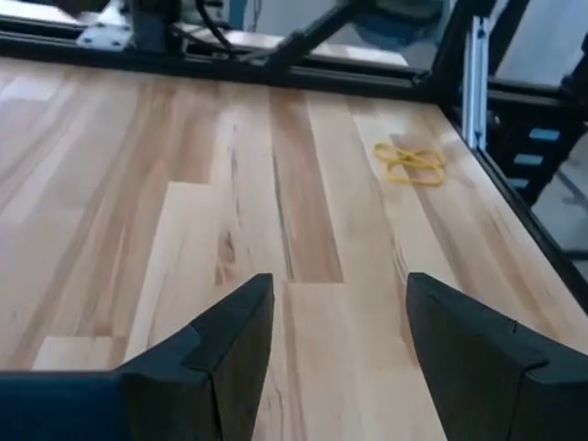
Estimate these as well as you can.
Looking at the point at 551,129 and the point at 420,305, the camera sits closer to the point at 420,305.
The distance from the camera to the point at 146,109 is forty-one centimetres.
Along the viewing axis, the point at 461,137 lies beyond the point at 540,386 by forty-one centimetres.
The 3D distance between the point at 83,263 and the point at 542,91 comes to sixty-two centimetres.
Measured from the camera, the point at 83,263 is twenty-six centimetres away.
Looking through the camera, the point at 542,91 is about fifty-six centimetres away.
